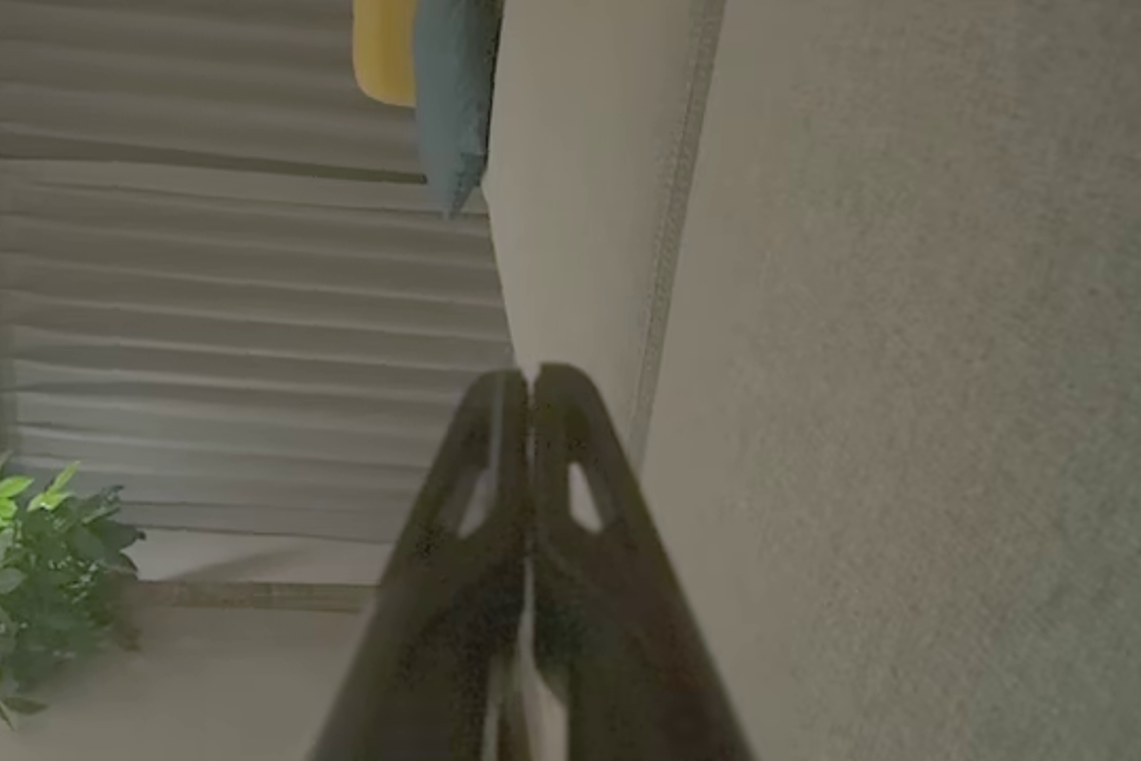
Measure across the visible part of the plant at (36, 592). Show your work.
Real size: about 76.0 cm
Edges: (24, 713), (47, 486)
Size in the image = sqrt((47 - 24)^2 + (713 - 486)^2) = 228 px
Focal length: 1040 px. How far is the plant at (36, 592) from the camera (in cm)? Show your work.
Depth = focal length * real size / size in the image = 1040 * 76.0 / 228 = 346.7 cm
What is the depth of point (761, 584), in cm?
30.5
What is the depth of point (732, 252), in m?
0.362
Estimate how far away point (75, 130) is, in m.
3.851
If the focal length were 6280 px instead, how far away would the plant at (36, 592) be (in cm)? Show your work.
Depth = focal length * real size / size in the image = 6280 * 76.0 / 228 = 2093.3 cm
